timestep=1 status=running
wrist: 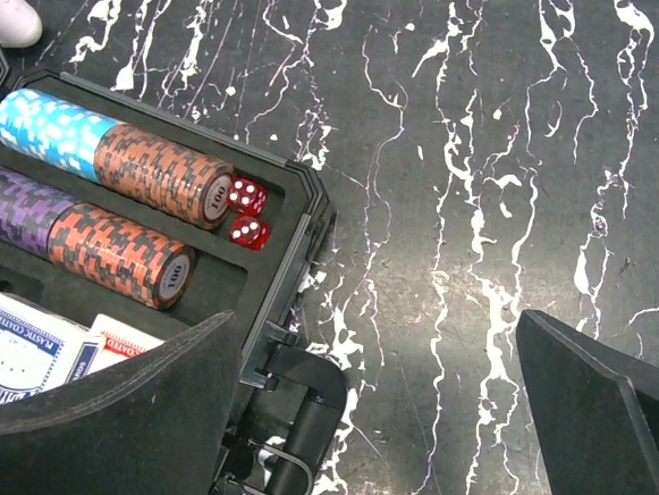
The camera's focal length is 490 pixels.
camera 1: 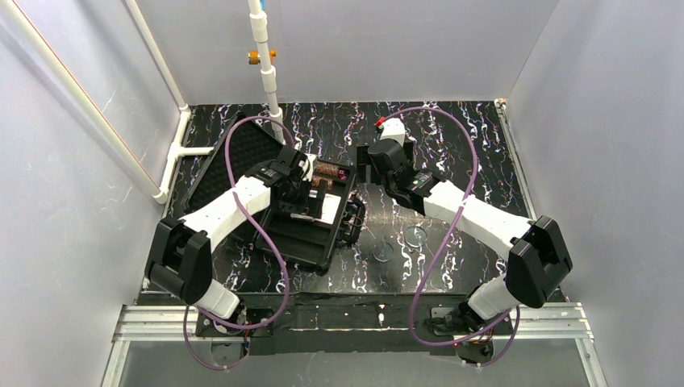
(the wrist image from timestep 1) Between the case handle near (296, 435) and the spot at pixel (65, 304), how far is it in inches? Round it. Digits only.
6
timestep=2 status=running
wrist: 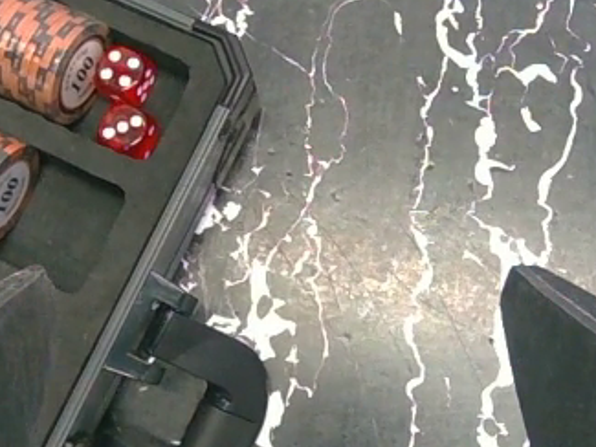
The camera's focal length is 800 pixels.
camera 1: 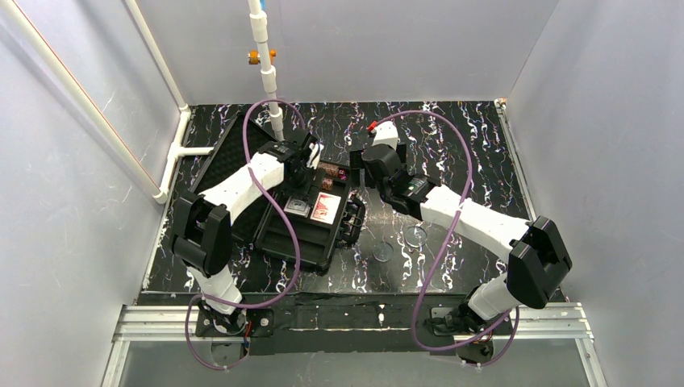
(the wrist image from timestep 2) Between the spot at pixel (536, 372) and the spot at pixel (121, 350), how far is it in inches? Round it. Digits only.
7
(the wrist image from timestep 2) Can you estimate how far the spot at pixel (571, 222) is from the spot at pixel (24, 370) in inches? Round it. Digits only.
10
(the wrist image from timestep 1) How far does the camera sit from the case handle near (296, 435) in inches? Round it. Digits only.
11
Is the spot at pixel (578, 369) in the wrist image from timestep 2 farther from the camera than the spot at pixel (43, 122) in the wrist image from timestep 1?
no
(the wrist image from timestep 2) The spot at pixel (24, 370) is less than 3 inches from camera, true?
no
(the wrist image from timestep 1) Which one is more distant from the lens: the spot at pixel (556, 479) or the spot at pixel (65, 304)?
spot at pixel (65, 304)
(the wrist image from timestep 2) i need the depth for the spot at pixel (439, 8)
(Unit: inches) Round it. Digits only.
13
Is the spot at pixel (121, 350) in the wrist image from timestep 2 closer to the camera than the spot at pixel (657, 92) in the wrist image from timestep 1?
yes
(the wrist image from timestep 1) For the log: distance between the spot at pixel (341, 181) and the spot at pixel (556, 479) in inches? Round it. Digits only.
10
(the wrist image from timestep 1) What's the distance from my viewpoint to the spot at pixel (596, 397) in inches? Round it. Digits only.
3
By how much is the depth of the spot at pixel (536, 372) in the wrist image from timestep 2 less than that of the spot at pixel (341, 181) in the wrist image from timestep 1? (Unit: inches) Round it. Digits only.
8
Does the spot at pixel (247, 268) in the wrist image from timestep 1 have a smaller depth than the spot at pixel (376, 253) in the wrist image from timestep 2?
yes
